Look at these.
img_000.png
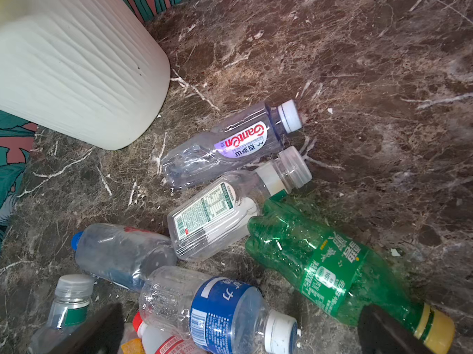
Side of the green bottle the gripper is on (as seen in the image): left
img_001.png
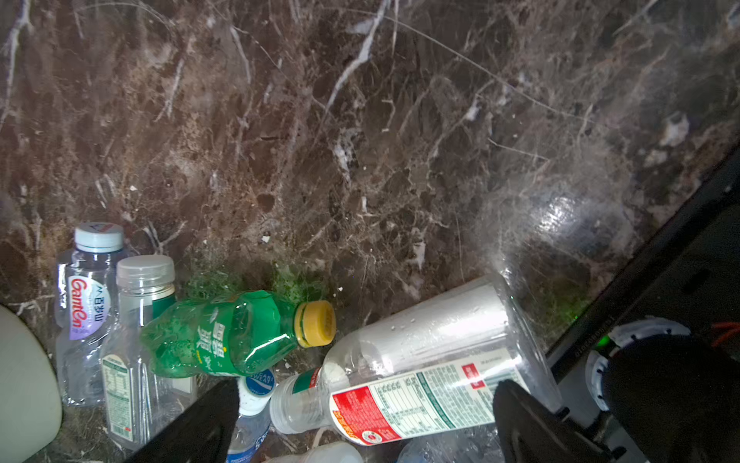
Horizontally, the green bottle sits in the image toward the left.
